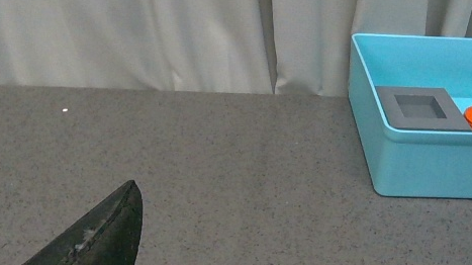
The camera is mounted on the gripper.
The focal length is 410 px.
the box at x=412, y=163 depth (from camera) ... 0.43 m
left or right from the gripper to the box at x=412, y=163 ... right
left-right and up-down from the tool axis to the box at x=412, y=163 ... 0.14 m to the right and 0.19 m down
